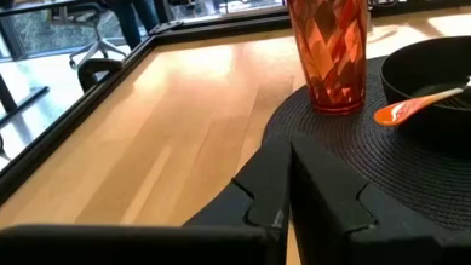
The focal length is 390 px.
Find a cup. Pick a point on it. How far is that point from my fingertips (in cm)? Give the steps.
Where the fingertips would meet: at (288, 151), depth ≈ 11.0 cm
Cup: at (329, 23), depth ≈ 40.6 cm
Ahead = object depth - fingertip depth = 40.6 - 11.0 = 29.6 cm
Right of the fingertips ≈ 7.1 cm
Down from the fingertips ≈ -8.0 cm
Straight-line distance = √(ahead² + right² + down²) = √(29.6² + 7.1² + (-8.0)²) = 31.5 cm
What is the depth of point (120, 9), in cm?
283.4
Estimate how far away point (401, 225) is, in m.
0.057
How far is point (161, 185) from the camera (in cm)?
40.0
